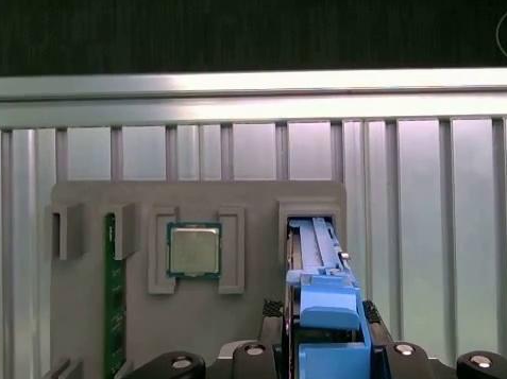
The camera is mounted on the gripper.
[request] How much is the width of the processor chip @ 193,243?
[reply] ~3.4 centimetres.
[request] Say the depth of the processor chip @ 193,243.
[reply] ~28.1 centimetres.
